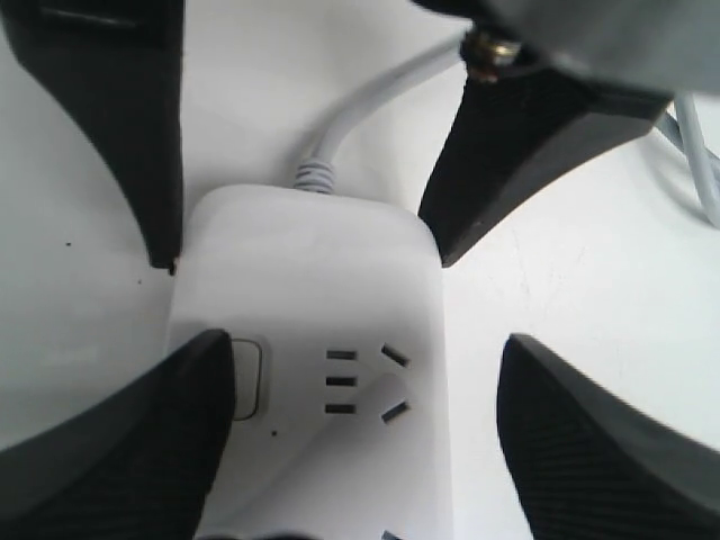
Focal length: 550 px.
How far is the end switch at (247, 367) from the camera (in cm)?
12.7
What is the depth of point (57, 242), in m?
0.153
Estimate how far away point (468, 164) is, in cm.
14.6
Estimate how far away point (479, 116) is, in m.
0.141
